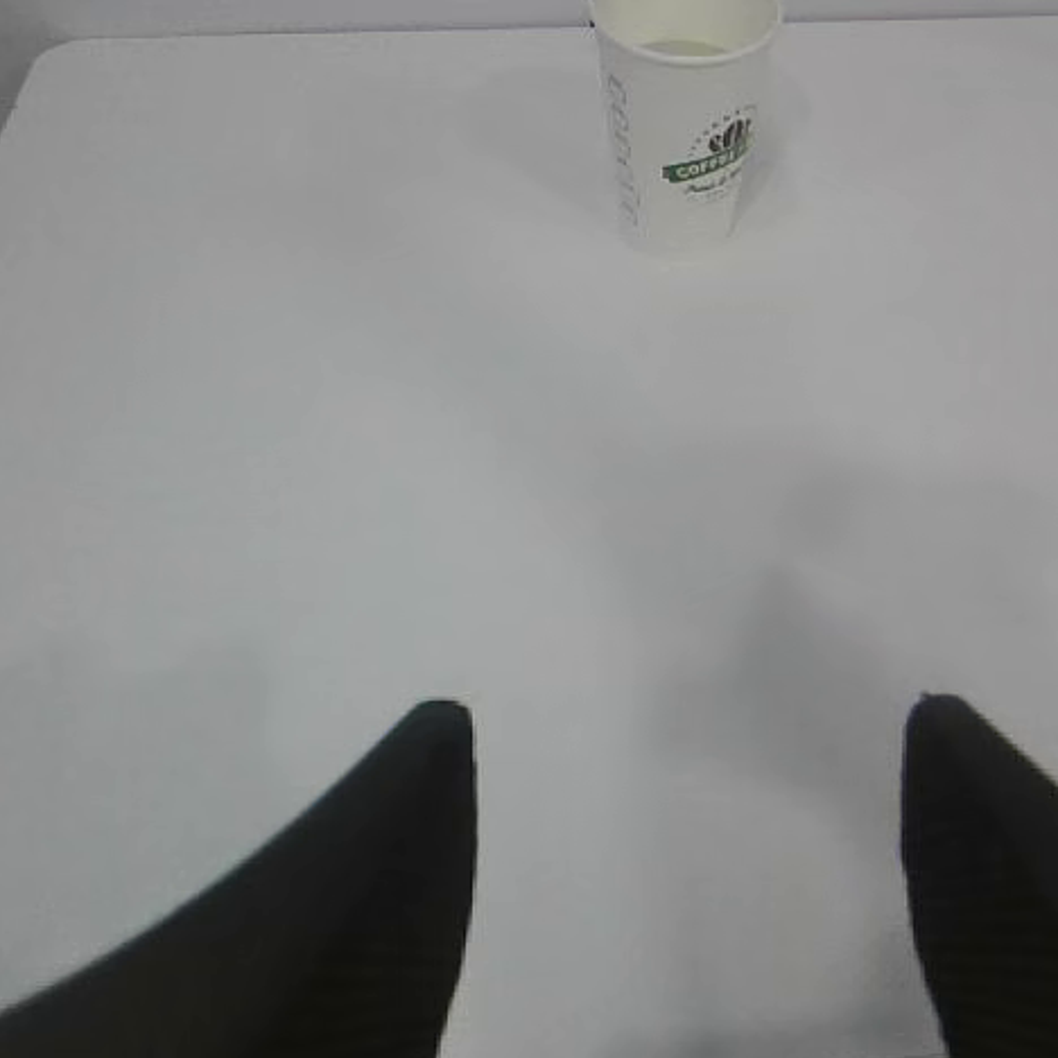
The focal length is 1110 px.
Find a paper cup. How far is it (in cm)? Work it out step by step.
Location: (686, 114)
Edge pixels: (606, 118), (760, 118)
Span in the image = 760 - 606 = 154 px
Physical span ≈ 6.9 cm
Distance = focal length * physical span / span in the image = 1110 * 6.9 / 154 = 49.7 cm
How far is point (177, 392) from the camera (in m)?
0.477
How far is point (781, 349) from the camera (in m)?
0.512
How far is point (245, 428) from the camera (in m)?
0.466
